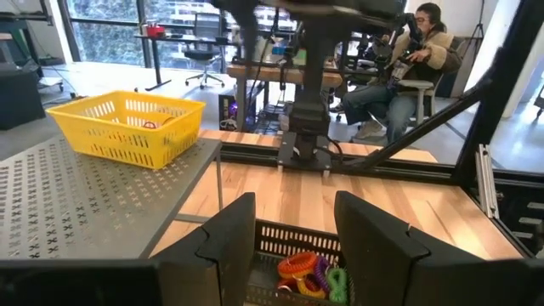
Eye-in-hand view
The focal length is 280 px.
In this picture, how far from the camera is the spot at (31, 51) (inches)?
142.3
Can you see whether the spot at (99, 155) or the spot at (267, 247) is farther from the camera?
spot at (267, 247)
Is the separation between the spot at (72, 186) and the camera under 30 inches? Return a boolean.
True
